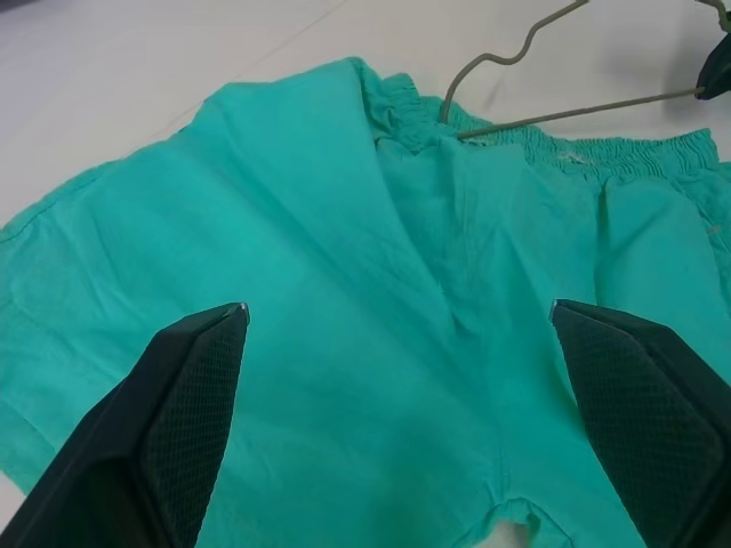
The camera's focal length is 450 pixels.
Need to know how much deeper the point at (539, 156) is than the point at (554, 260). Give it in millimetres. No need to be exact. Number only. 68
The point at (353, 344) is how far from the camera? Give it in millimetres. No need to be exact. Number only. 186
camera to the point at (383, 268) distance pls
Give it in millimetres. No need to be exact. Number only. 209
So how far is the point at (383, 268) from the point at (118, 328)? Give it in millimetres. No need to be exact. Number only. 126
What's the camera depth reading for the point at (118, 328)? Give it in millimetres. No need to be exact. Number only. 209
